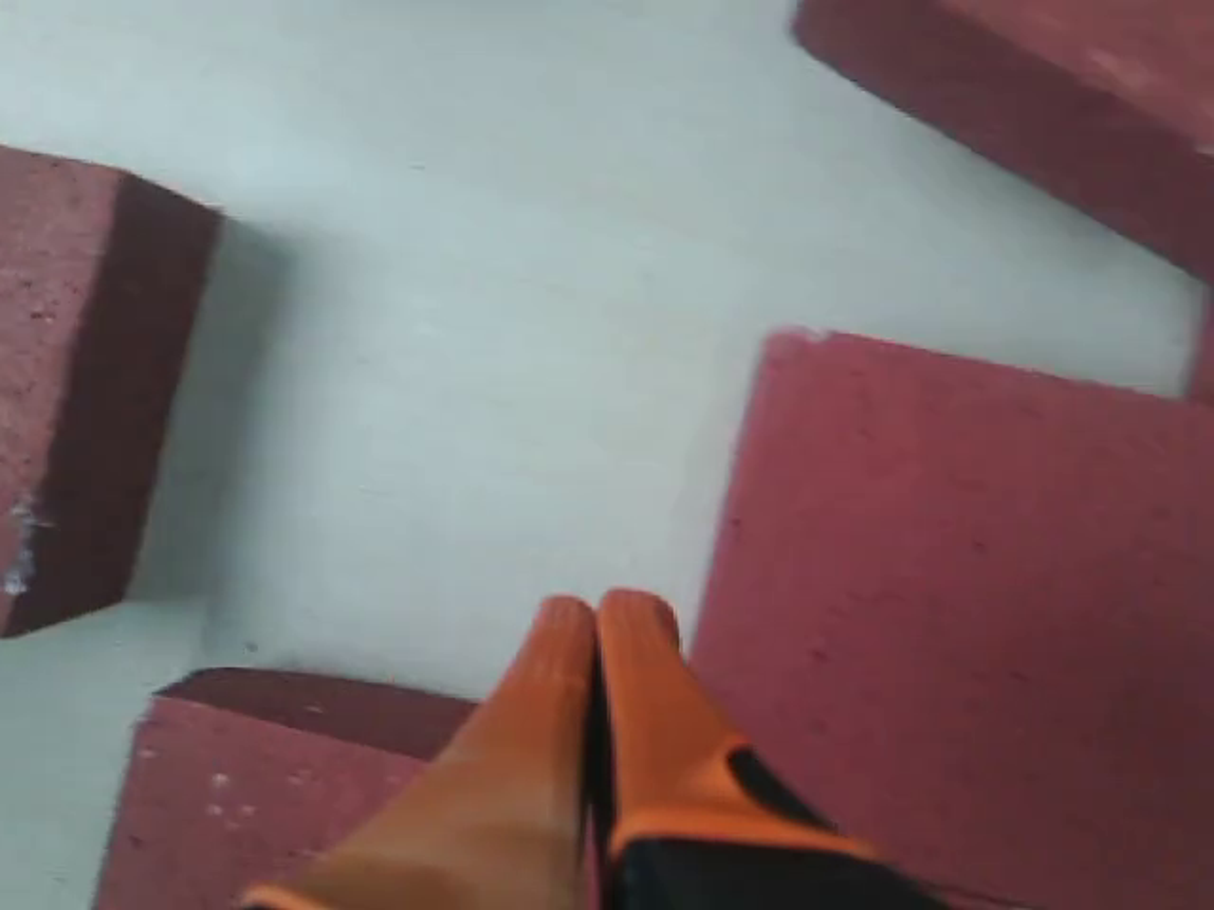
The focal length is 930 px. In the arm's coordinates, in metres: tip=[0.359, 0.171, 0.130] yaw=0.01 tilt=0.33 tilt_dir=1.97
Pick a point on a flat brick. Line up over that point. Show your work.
Flat brick: at (947, 628)
Where the gripper would land: (659, 505)
Offset right in the image ~ 0.068 m
Offset up in the image ~ -0.018 m
Image right, in the arm's axes = (cos(yaw), sin(yaw)) = (cos(0.01), sin(0.01)) = (1.000, 0.010)
Image up, in the arm's axes = (-sin(yaw), cos(yaw)) = (-0.010, 1.000)
Move = offset right * image right + offset up * image up = 0.068 * (1.000, 0.010) + (-0.018) * (-0.010, 1.000) = (0.068, -0.017) m
Goal = tip + move = (0.359, 0.171) + (0.068, -0.017) = (0.427, 0.154) m
Length of the move = sqrt(0.068**2 + (-0.017)**2) = 0.070 m
Already lined up (within 0.02 m)? 0.070 >= 0.02, so no
